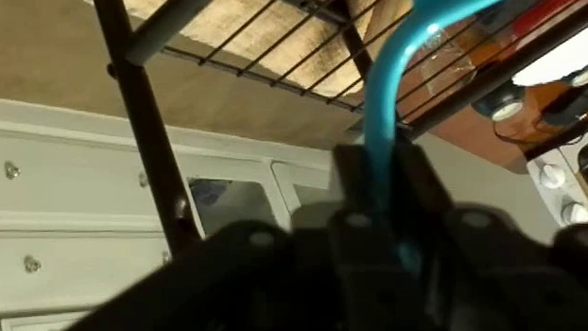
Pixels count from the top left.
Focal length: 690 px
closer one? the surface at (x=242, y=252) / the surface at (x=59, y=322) In this photo, of the surface at (x=242, y=252) and the surface at (x=59, y=322), the one closer to the camera is the surface at (x=242, y=252).
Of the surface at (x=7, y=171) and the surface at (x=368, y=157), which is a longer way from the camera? Of the surface at (x=7, y=171) and the surface at (x=368, y=157), the one sitting further away is the surface at (x=7, y=171).
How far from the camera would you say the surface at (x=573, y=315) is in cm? The camera's distance to the surface at (x=573, y=315) comes out to 9.8 cm.
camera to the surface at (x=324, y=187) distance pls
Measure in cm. The camera is separated from the surface at (x=324, y=187) by 296.4 cm.
